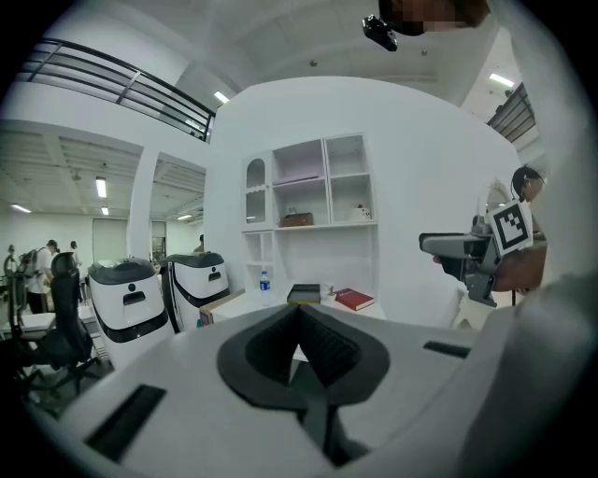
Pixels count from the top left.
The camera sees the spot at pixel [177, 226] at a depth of 414 cm.
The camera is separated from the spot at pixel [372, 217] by 85 cm.
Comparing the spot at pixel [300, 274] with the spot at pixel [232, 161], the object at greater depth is the spot at pixel [232, 161].
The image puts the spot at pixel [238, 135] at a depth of 164 cm.
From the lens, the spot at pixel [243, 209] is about 108 cm away.
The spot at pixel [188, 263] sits 110 cm from the camera.
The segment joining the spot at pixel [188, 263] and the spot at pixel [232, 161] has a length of 138 cm.
